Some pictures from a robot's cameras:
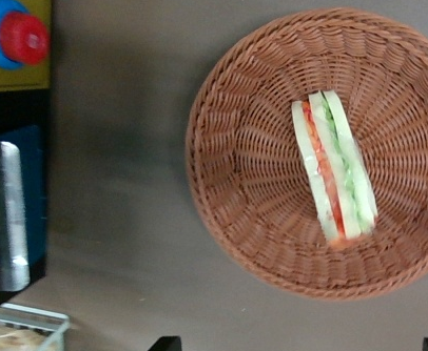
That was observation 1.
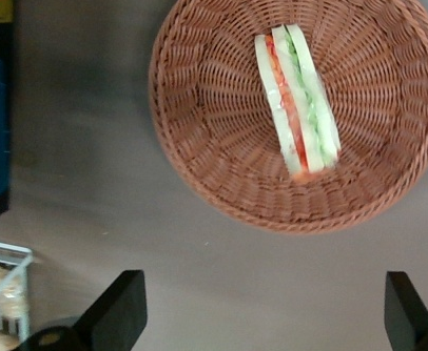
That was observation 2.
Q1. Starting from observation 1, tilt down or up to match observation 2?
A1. down

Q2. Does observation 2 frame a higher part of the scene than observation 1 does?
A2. no

